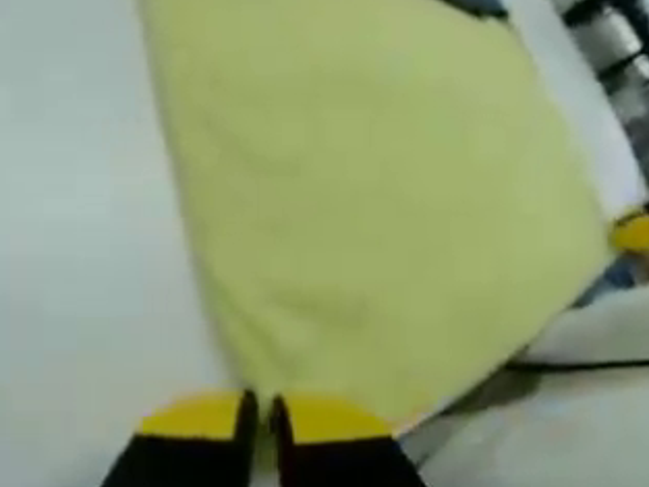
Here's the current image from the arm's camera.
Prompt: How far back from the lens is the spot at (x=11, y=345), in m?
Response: approx. 0.090 m

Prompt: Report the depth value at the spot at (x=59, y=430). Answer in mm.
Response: approx. 91 mm

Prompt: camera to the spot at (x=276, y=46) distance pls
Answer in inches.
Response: approx. 6.9 in

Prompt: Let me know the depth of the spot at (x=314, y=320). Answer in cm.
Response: approx. 14.0 cm

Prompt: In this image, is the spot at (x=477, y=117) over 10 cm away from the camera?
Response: yes

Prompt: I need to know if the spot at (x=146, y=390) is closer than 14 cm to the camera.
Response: yes

